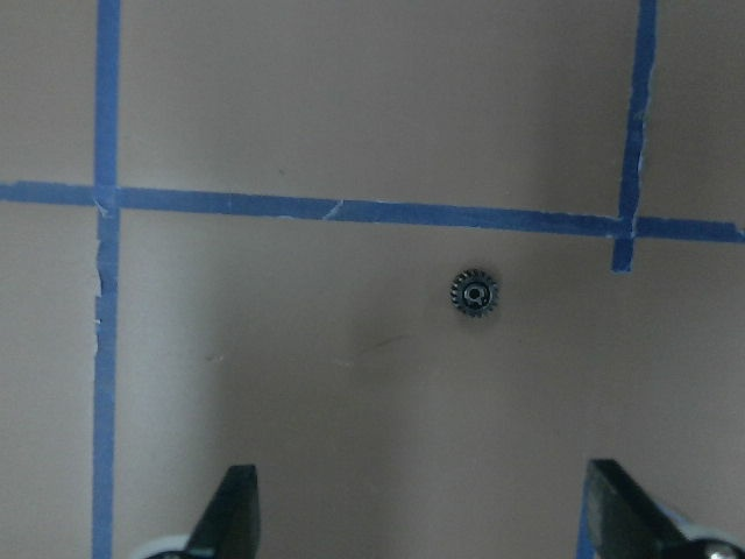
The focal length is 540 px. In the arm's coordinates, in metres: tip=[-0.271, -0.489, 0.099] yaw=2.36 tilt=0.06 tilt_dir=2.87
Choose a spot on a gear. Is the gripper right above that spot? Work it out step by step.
Gear: pixel (474, 291)
Going straight down, the gripper lands at: (392, 382)
Error right in the image: about 0.040 m
Error up in the image: about 0.044 m
Image right, in the arm's axes = (cos(yaw), sin(yaw)) = (cos(2.36), sin(2.36)) = (-0.710, 0.704)
Image up, in the arm's axes = (-sin(yaw), cos(yaw)) = (-0.704, -0.710)
Move = error right * image right + error up * image up = 0.040 * (-0.710, 0.704) + 0.044 * (-0.704, -0.710) = (-0.059, -0.003) m
New position = tip + move = (-0.271, -0.489) + (-0.059, -0.003) = (-0.330, -0.492) m
Length of the move = sqrt((-0.059)^2 + (-0.003)^2) = 0.059 m
Lined up (within 0.02 m)? 0.059 >= 0.02, so no
